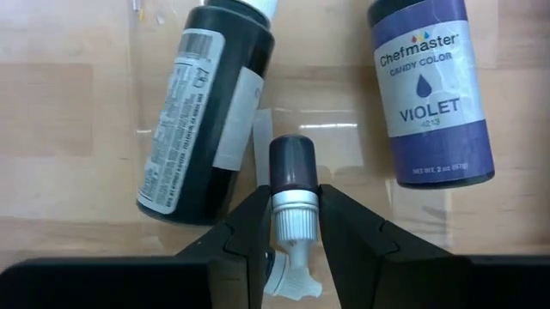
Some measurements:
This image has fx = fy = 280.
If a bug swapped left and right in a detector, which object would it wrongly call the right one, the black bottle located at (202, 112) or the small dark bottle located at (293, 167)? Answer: the black bottle
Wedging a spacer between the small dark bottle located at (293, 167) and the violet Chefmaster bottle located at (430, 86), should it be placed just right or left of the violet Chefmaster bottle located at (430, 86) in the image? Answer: left
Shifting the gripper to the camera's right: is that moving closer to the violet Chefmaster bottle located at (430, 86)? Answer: yes
